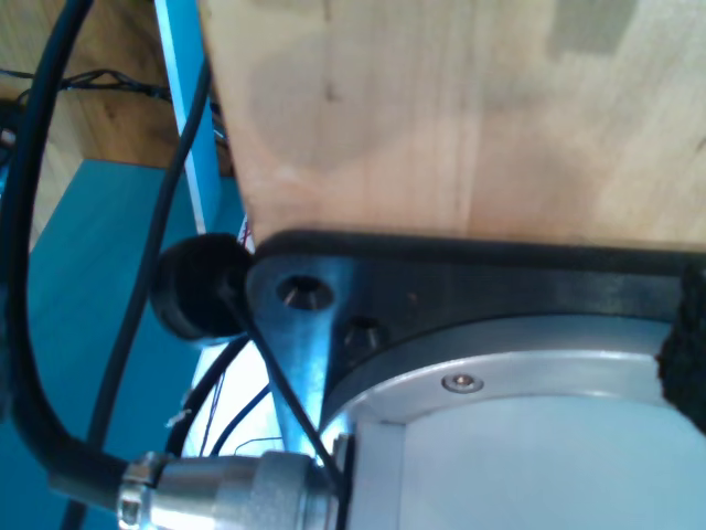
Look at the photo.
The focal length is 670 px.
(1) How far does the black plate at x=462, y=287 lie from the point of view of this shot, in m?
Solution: 0.135 metres
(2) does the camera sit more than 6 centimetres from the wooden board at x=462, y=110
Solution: yes
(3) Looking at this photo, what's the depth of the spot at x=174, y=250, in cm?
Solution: 15.1 centimetres
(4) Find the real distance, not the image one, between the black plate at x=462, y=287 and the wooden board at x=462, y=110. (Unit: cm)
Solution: 3.9 centimetres
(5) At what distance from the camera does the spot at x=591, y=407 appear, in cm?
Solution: 13.2 centimetres
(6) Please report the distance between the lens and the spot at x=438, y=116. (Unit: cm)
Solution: 11.1 centimetres
